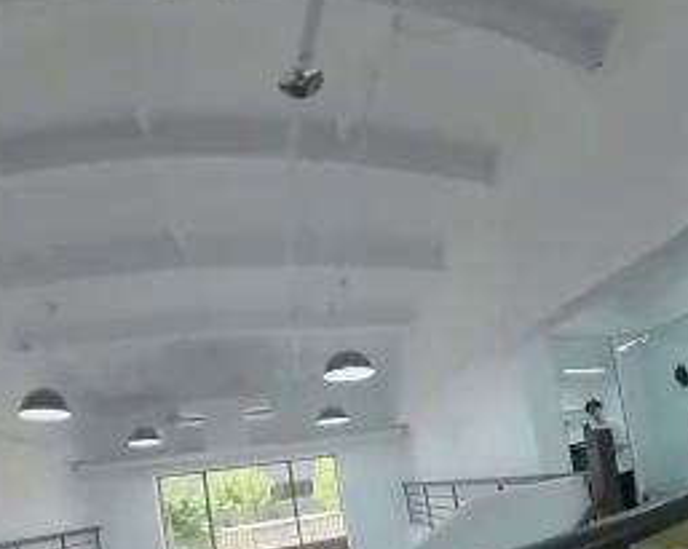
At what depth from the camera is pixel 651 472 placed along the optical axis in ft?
9.999

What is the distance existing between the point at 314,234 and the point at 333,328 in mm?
1693

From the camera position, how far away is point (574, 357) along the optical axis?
156.40 inches

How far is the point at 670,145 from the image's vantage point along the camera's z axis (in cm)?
171.9

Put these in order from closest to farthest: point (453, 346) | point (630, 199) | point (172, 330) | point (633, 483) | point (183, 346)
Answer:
1. point (630, 199)
2. point (633, 483)
3. point (453, 346)
4. point (172, 330)
5. point (183, 346)

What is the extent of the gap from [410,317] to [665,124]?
15.199 ft

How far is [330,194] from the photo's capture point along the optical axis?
161.00 inches

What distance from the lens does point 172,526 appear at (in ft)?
21.123

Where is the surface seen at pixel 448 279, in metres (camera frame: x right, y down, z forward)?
(1.179, 0.033, 4.771)

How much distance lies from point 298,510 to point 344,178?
17.463 feet

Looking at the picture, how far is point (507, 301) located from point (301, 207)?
214.6cm

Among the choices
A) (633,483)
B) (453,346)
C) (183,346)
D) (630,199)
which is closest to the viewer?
(630,199)

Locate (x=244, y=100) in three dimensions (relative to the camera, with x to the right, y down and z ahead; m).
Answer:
(-0.749, -1.234, 3.186)

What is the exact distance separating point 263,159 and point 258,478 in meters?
5.087

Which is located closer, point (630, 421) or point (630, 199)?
point (630, 199)

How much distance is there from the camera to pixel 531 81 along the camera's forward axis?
280.2 centimetres

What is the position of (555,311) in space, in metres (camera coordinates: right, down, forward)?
(1.484, 0.212, 2.682)

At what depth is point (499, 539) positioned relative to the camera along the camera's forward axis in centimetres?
185.1

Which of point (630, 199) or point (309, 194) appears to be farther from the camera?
point (309, 194)

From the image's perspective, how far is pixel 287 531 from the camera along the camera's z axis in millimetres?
6268

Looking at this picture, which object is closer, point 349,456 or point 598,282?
point 598,282

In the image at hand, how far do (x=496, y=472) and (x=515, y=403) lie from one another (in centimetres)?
96.7

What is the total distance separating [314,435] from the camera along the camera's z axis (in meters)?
6.463
